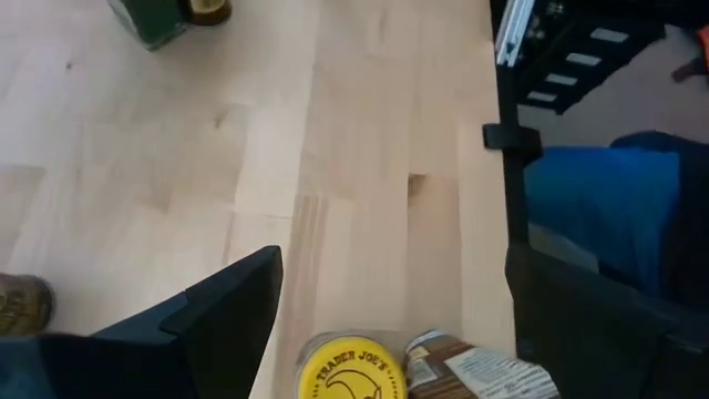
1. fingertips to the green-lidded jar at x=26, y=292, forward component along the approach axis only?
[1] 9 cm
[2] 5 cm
1
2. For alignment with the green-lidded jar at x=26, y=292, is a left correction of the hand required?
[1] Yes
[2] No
1
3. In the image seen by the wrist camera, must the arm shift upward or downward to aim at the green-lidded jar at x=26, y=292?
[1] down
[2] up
1
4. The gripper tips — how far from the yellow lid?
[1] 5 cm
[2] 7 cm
2
